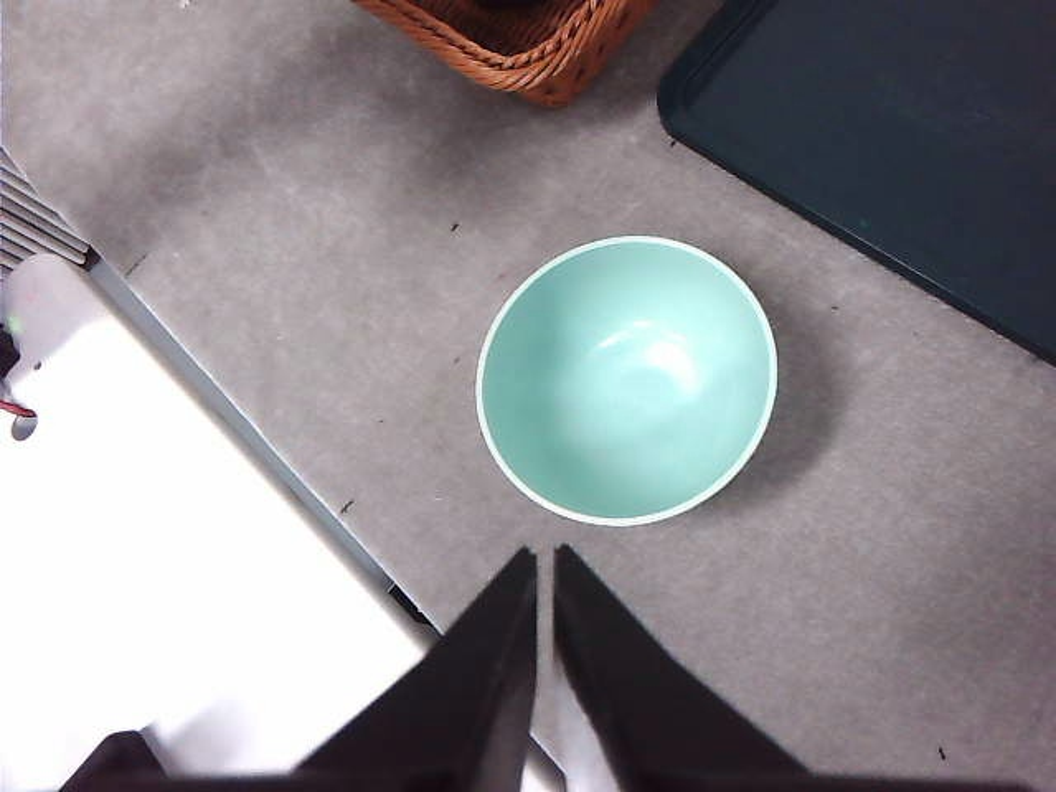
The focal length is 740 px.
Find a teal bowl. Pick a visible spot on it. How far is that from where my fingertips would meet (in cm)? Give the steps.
Where the fingertips would meet: at (547, 572), depth ≈ 12.3 cm
Teal bowl: at (629, 367), depth ≈ 34.5 cm
Ahead = object depth - fingertip depth = 34.5 - 12.3 = 22.2 cm
Right of the fingertips ≈ 4.0 cm
Down from the fingertips ≈ -4.2 cm
Total distance = sqrt(ahead^2 + right^2 + down^2) = sqrt(22.2^2 + 4.0^2 + (-4.2)^2) = 22.9 cm
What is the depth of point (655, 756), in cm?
6.8
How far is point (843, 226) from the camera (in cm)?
33.6
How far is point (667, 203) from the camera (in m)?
0.371
